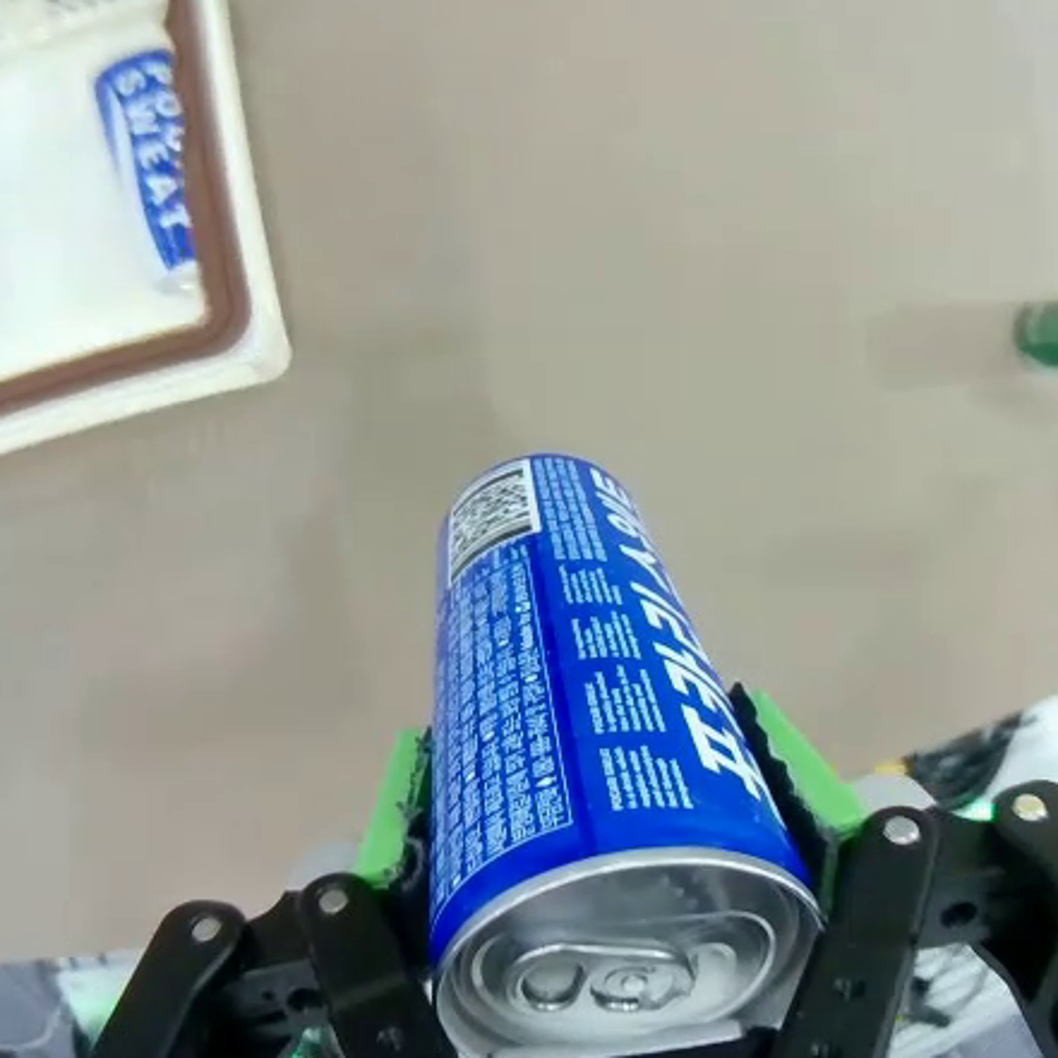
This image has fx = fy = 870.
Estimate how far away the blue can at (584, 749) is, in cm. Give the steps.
Actual size ≈ 4.6 cm
Edges: (430, 759), (746, 739)
Apparent size = sqrt((746 - 430)^2 + (759 - 739)^2) = 317 px
Depth = focal length * actual size / apparent size = 870 * 4.6 / 317 = 12.6 cm
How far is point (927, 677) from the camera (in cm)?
58.8
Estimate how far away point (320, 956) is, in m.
0.090
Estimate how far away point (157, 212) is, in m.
0.402
